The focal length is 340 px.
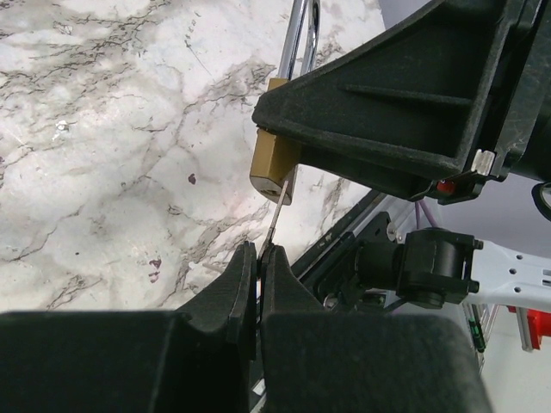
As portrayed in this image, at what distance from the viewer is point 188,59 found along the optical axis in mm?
302

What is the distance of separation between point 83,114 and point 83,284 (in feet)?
0.40

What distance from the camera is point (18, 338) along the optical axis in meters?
0.03

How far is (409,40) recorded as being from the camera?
128mm

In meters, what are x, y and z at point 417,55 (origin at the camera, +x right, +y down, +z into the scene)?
(0.053, -0.059, 0.127)

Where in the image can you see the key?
[273,224]

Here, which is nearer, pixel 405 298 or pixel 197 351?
pixel 197 351

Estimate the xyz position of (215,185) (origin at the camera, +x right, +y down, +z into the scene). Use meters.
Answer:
(-0.059, -0.024, 0.319)

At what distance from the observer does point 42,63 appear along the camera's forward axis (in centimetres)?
22.5

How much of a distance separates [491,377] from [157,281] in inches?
105.40

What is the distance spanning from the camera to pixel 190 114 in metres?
0.30

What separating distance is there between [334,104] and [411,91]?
0.096 ft

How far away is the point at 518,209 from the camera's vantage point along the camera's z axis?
1.981 feet

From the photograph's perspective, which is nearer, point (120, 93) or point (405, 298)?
point (120, 93)

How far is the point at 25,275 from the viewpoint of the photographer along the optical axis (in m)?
0.22

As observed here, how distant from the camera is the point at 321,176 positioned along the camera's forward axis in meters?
0.43

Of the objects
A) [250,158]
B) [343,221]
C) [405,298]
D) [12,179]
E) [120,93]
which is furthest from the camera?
[343,221]

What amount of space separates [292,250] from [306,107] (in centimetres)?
27.0
